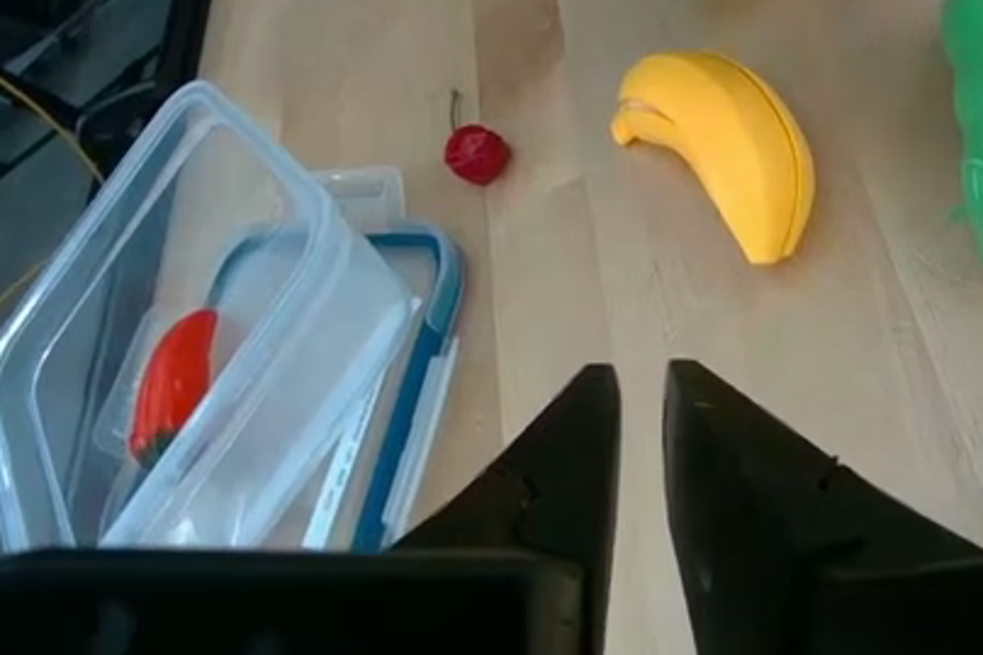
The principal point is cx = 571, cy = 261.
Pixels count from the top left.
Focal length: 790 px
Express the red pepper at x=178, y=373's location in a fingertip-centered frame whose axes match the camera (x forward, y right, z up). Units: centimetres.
24.1, -18.6, -3.1
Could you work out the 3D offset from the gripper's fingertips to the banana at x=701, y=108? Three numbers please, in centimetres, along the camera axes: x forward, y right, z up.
13.8, 3.1, 6.7
